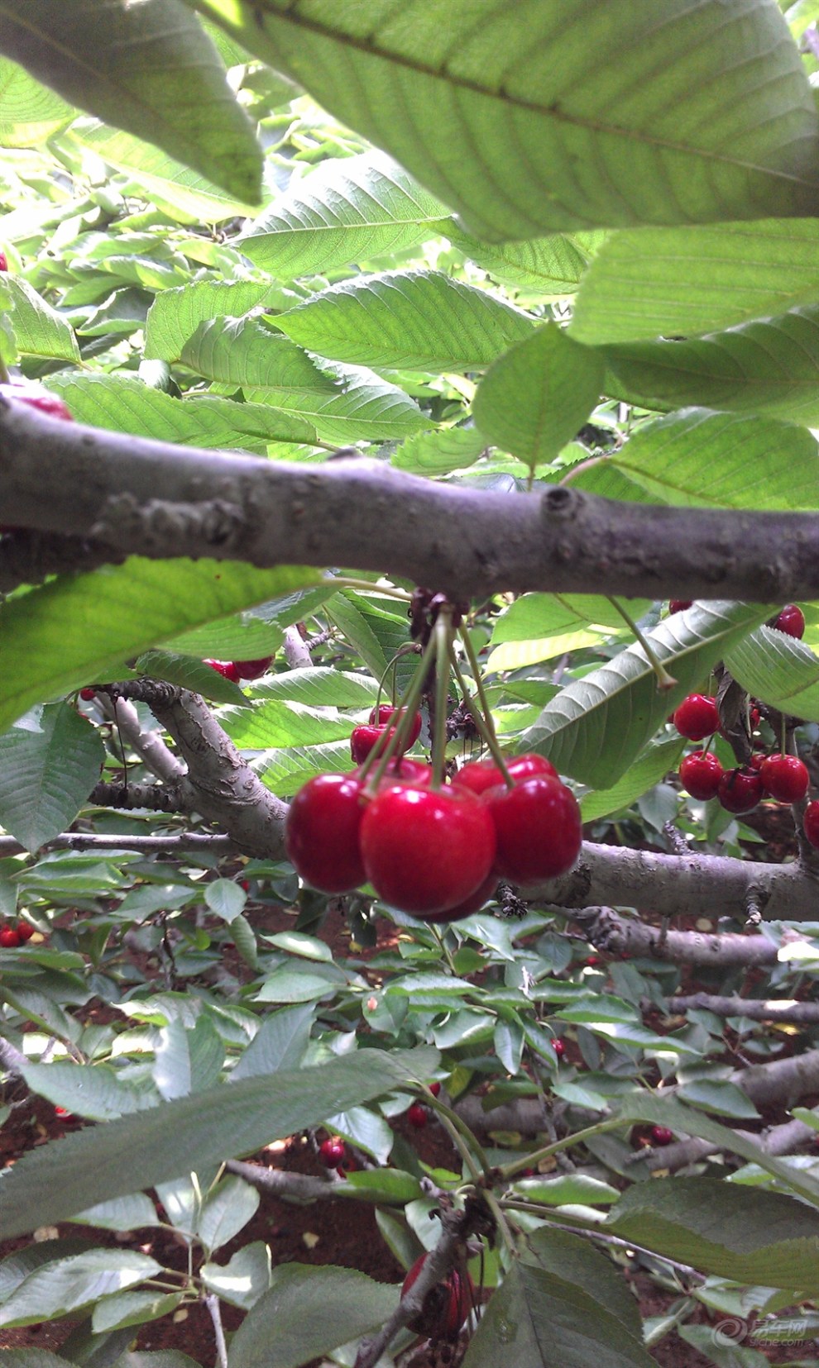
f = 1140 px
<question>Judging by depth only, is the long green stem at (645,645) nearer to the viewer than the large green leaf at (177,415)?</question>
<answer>yes</answer>
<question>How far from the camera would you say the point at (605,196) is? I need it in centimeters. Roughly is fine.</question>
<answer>18 cm</answer>
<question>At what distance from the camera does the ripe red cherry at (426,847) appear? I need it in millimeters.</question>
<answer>196 mm</answer>
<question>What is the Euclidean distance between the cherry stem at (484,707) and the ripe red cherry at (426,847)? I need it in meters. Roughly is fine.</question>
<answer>0.03 m</answer>
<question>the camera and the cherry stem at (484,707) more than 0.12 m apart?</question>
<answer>yes</answer>
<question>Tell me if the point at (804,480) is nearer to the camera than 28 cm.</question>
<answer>yes</answer>
